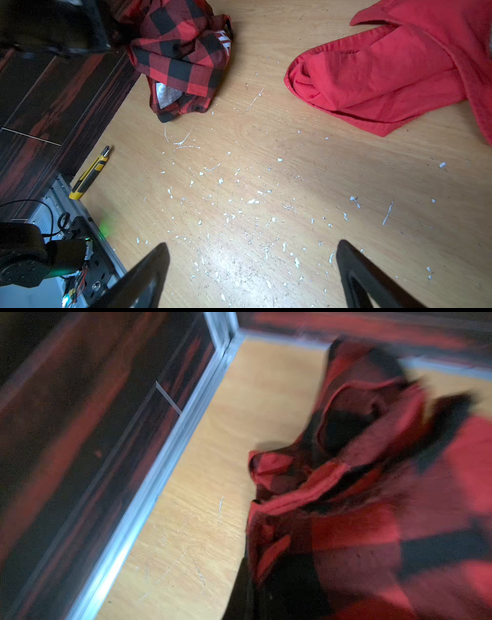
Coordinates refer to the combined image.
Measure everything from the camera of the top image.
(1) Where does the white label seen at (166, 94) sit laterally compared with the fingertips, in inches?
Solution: 6.6 inches to the left.
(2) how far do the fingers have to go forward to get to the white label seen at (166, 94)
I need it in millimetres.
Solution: About 314 millimetres.
